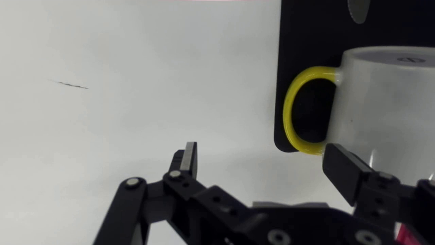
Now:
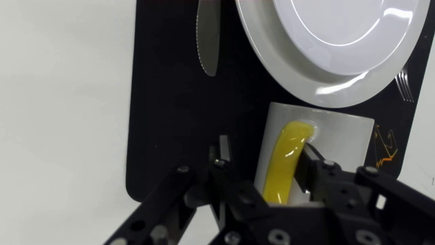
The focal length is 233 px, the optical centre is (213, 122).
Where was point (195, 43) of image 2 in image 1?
out of view
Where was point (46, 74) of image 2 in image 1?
[209, 54]
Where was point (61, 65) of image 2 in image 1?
[219, 44]
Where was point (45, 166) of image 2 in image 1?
[215, 130]
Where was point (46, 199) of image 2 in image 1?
[217, 153]
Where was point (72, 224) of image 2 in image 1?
[235, 170]
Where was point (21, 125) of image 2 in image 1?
[196, 100]
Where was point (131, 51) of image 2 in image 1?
[278, 15]
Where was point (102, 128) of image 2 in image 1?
[254, 94]
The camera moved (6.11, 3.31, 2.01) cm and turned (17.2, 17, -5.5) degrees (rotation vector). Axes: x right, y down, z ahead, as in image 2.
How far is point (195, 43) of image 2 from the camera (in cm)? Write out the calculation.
Match in image 1: out of view, so can't triangulate
Depth by eye ≈ 19.5 cm
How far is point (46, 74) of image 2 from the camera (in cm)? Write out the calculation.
Match in image 1: (209, 54)
Lens distortion: small
Corrected for the turn = (209, 54) rotated by (-17.2, -17, 5.5) degrees = (142, 121)
Shift in x = 142 − 46 = 96 px
Pixels from centre = 142 − 213 = -71 px
Depth = (focal length × move right − pixels from centre × move ahead) / shift = (233 × 6.11 − (-71) × 2.01) / 96 = (1423.63 − (-142.71)) / 96 = 1566.34 / 96 = 16.3 cm
